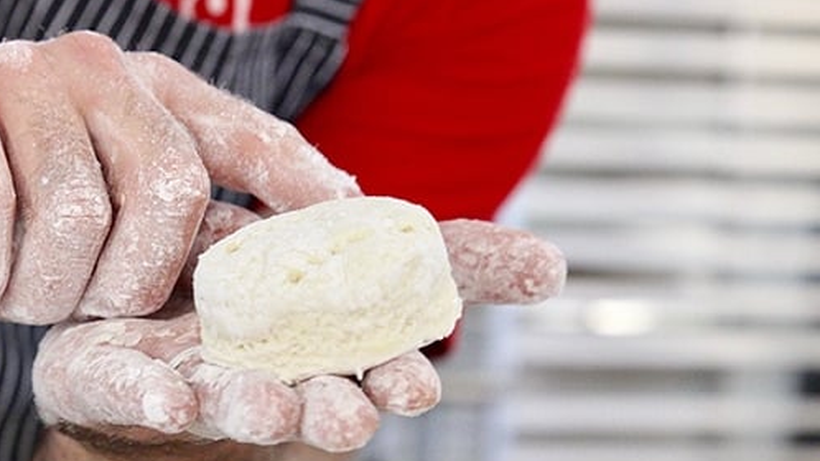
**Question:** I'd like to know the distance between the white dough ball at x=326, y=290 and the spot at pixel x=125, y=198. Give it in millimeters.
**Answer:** Approx. 59 mm.

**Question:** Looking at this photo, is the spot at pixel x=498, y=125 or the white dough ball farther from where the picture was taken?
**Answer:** The spot at pixel x=498, y=125.

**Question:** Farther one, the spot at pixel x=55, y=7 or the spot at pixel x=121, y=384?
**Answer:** The spot at pixel x=55, y=7.

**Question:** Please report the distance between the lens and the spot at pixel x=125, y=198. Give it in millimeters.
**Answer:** Approx. 567 mm.

